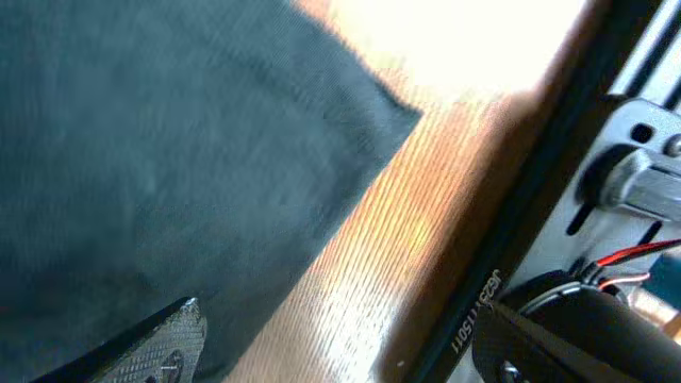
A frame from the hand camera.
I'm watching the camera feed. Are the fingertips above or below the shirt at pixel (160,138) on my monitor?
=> below
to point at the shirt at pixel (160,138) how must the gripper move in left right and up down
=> left: 60 mm; up: 39 mm
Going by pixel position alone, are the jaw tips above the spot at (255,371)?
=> yes
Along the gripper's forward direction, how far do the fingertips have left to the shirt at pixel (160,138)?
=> ~41 mm
